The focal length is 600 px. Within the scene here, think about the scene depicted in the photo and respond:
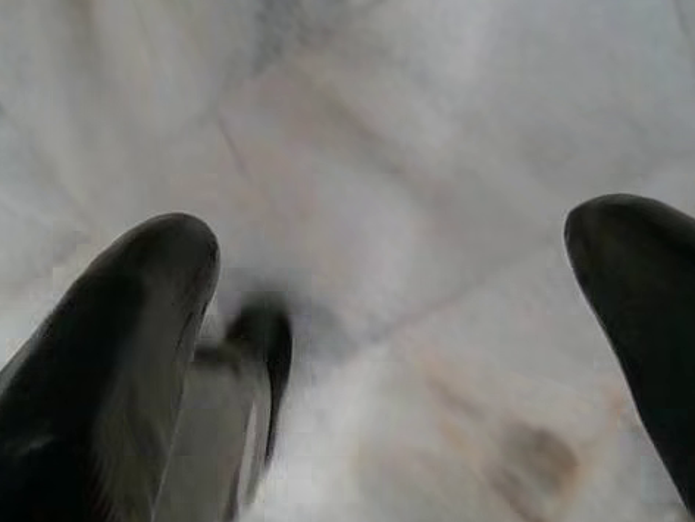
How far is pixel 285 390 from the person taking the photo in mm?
677

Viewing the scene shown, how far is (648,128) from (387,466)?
47.5cm

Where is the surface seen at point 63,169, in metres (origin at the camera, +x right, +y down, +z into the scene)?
(-0.316, -0.101, 0.641)

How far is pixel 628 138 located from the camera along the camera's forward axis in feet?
2.196

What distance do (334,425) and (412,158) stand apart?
31.1cm

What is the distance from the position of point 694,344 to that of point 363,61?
2.019ft

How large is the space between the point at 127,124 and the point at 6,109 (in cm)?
13.7

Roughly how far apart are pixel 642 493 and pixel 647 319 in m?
0.722

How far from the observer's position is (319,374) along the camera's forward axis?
0.674 metres

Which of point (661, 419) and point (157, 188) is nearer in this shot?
point (661, 419)

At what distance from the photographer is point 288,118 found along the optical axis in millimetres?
647

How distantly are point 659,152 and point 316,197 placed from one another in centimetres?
38.2

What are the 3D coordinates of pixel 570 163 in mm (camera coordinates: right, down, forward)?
(246, -108, 668)

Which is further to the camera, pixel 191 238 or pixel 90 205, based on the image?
pixel 90 205

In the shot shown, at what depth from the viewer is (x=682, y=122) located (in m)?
0.671

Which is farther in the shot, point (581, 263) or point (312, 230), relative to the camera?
point (312, 230)

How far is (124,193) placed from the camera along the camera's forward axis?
25.42 inches

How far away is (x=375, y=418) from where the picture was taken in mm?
680

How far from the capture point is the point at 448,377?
680 millimetres

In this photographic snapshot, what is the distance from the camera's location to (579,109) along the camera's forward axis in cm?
66.4

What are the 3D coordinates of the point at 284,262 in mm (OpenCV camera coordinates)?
(-71, 1, 660)
